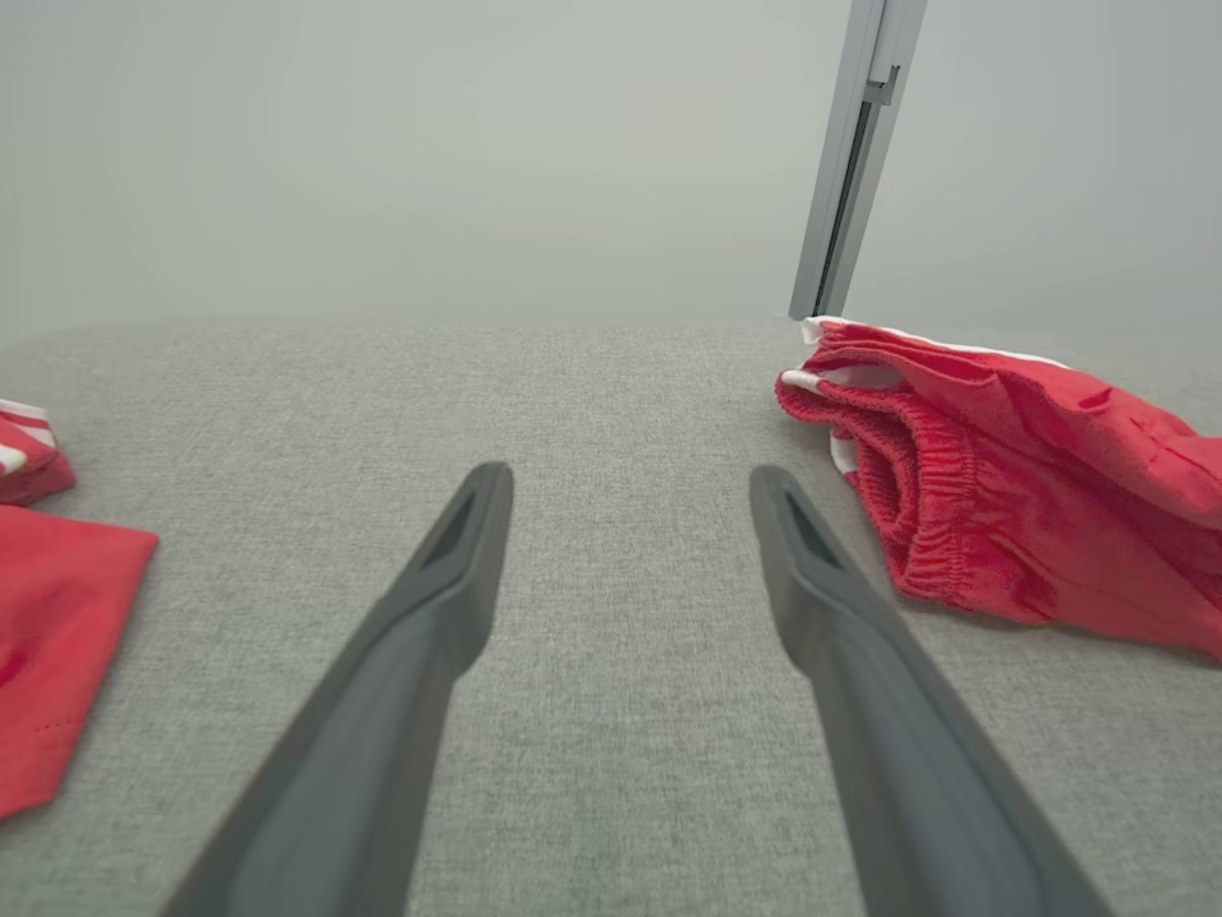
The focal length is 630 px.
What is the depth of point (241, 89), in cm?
57.4
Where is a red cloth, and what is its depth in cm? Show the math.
Pixel: (1113, 524)
Edge pixels: (1053, 620), (1102, 380)
Size in pixels = sqrt((1102 - 1053)^2 + (620 - 380)^2) = 245 px
Physical size ≈ 7.6 cm
Depth = focal length * physical size / size in pixels = 630 * 7.6 / 245 = 19.5 cm
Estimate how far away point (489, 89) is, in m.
0.586
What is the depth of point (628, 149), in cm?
62.2
